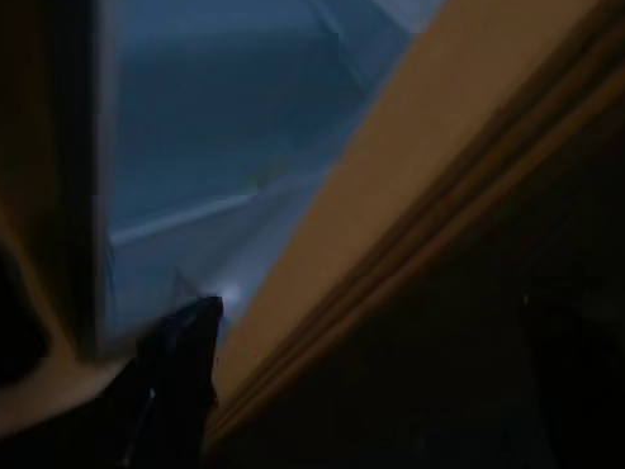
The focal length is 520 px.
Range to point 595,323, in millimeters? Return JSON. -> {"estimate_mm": 87}
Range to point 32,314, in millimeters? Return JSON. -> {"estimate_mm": 703}
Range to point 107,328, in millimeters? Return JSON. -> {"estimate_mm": 690}
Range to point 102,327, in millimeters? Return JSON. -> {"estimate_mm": 684}
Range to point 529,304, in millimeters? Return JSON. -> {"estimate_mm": 100}
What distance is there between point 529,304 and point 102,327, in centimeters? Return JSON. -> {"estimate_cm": 67.3}
